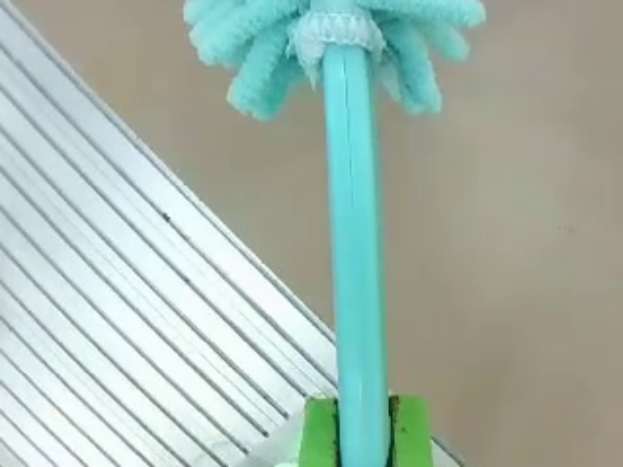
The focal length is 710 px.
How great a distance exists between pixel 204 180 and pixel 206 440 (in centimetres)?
31.2

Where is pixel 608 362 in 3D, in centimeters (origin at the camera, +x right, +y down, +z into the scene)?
(21.5, 9.3, 48.1)

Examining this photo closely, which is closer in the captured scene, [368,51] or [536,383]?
[368,51]

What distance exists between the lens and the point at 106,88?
51.2 centimetres

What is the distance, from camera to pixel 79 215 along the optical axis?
0.675 m

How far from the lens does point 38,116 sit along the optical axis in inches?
25.75

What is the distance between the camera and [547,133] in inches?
18.18

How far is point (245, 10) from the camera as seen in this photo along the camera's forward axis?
132 mm

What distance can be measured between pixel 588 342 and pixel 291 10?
422 mm

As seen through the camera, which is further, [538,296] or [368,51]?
[538,296]

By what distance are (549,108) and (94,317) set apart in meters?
0.482

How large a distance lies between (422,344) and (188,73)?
10.16 inches

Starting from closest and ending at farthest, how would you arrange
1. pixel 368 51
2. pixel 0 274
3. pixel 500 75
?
pixel 368 51 → pixel 500 75 → pixel 0 274

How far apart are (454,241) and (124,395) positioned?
0.402 metres

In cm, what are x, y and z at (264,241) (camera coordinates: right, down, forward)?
(-3.4, 0.6, 51.1)

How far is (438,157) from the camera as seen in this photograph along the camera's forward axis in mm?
478

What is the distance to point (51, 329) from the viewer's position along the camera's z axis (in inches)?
27.79

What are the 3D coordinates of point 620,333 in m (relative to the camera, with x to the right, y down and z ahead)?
(0.221, 0.071, 0.475)

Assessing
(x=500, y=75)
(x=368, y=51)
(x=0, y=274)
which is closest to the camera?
(x=368, y=51)

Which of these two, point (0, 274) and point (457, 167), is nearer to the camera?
point (457, 167)

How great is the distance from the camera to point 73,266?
0.693 metres

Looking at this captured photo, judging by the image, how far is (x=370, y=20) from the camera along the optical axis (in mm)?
126

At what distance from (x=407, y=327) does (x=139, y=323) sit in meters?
0.303
